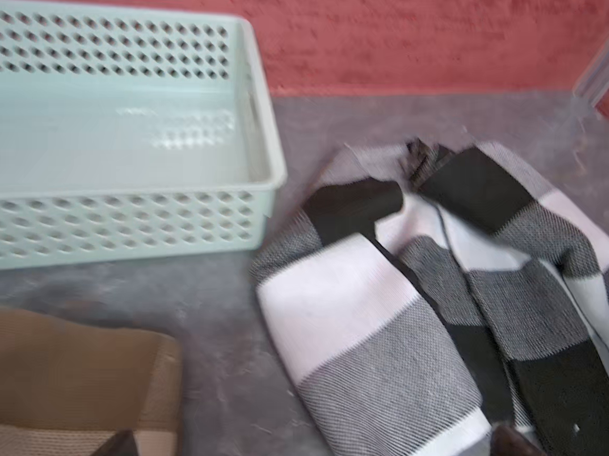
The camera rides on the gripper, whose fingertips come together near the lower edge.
fingertip distance (the tan checked cloth at x=31, y=387): 18.2 cm
